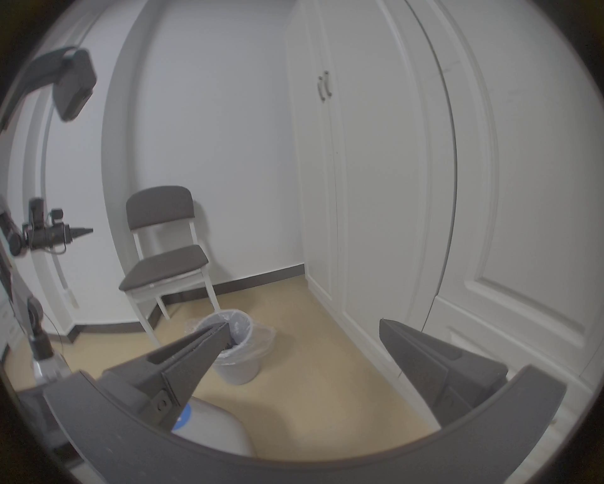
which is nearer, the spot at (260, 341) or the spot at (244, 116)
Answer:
the spot at (260, 341)
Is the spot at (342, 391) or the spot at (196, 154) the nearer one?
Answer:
the spot at (342, 391)
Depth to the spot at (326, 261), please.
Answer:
76.0 cm
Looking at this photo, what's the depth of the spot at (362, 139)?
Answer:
39.1 cm
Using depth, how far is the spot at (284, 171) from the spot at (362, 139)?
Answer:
76.1 cm
